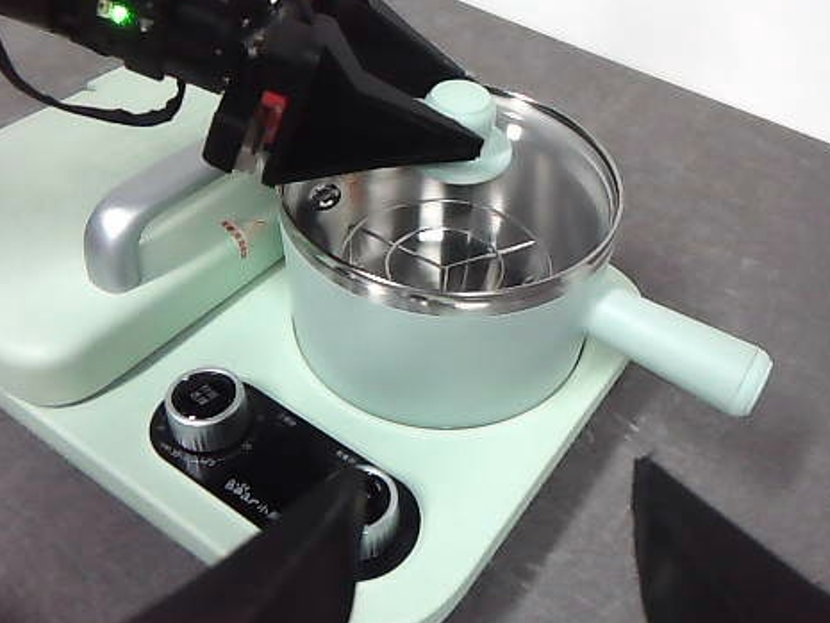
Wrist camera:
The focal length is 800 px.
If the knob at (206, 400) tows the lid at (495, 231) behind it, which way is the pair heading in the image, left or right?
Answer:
Left.
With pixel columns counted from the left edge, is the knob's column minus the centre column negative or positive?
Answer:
Negative.
